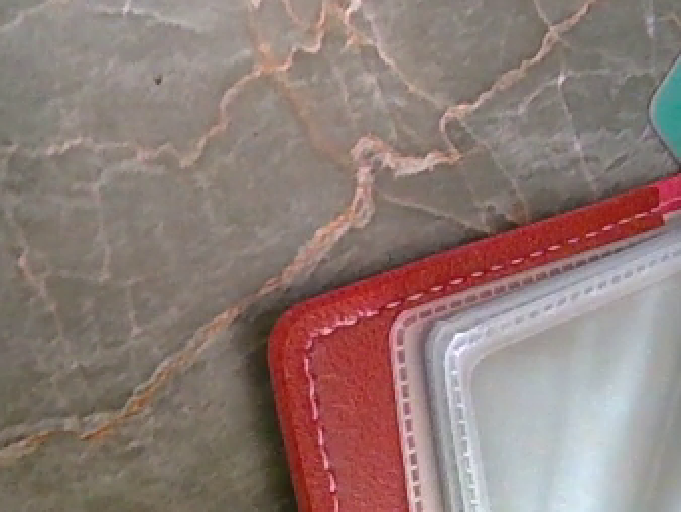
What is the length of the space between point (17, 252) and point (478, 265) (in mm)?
50

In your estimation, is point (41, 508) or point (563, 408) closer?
point (41, 508)

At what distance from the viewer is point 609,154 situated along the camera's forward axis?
107mm

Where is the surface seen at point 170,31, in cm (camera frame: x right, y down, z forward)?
(-1.6, -2.1, 7.5)

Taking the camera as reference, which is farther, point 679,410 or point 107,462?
point 679,410

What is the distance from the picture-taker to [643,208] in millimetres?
104

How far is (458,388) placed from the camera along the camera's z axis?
0.295 feet

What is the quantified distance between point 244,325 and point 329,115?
2.4cm

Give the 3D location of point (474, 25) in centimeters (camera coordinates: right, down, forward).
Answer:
(1.5, -2.6, 9.3)

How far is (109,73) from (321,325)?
3.3 centimetres

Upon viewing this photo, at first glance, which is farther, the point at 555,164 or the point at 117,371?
the point at 555,164

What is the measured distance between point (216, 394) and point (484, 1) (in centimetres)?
5.4

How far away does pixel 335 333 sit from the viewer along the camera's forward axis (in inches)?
3.31

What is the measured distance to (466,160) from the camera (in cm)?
9.5

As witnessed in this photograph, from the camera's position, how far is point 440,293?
0.09 m

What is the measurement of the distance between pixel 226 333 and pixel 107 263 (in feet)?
0.05

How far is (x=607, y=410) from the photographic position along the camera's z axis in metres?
0.10

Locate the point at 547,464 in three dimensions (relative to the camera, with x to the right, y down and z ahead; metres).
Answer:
(0.025, 0.026, 0.098)

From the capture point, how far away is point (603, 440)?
10.2 centimetres

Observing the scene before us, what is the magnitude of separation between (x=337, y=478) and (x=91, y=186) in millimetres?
41

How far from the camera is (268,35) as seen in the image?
0.08m
